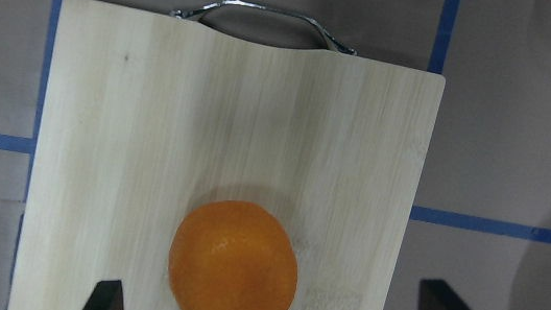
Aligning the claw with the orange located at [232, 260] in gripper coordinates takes 12 mm left and 24 mm down.
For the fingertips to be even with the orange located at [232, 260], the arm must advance 84 mm.
